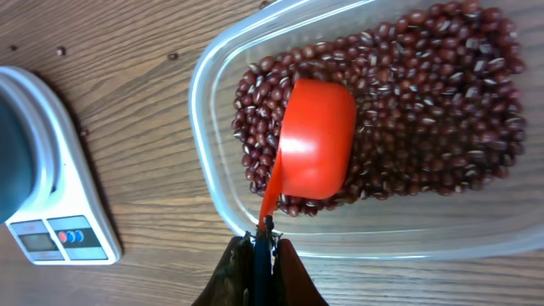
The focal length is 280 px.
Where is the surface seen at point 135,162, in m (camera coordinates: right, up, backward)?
(-0.127, -0.010, -0.259)

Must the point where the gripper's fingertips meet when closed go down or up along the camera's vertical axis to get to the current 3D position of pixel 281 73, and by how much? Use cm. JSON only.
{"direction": "up", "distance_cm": 7.8}

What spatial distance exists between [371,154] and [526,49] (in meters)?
0.10

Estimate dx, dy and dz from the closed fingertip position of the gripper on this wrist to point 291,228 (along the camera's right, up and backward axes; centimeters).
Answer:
(1.7, -2.5, -12.2)

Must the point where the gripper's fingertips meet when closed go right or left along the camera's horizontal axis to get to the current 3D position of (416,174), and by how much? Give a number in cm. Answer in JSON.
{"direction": "right", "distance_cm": 7.9}

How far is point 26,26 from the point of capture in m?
0.27

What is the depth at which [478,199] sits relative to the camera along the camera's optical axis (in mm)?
167

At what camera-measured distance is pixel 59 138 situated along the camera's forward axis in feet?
0.84

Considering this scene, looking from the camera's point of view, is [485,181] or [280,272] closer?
[280,272]

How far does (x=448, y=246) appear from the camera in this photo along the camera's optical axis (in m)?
0.18

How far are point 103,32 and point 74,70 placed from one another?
5.3 centimetres

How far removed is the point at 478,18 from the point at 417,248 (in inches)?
5.57

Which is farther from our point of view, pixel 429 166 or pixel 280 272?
pixel 429 166

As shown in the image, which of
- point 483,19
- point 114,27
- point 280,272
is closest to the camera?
point 280,272

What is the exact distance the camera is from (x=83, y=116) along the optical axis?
0.884ft

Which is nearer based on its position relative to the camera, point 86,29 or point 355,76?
point 355,76

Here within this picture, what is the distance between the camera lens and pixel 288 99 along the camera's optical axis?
14.8 cm

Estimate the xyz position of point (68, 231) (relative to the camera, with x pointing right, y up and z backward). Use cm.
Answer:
(-21.4, -8.5, -29.0)

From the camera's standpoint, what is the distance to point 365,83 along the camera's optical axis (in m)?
0.15

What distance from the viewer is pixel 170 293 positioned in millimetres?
285

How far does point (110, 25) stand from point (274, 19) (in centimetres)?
18.9

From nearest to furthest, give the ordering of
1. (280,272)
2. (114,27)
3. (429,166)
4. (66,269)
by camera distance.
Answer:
(280,272)
(429,166)
(114,27)
(66,269)

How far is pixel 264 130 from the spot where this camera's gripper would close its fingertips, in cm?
8.0

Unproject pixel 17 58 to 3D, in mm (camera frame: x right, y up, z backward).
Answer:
(-262, 97, -284)

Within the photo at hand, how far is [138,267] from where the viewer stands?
0.29 m

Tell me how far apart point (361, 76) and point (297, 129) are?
52 mm

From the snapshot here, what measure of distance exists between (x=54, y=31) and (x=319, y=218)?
295 millimetres
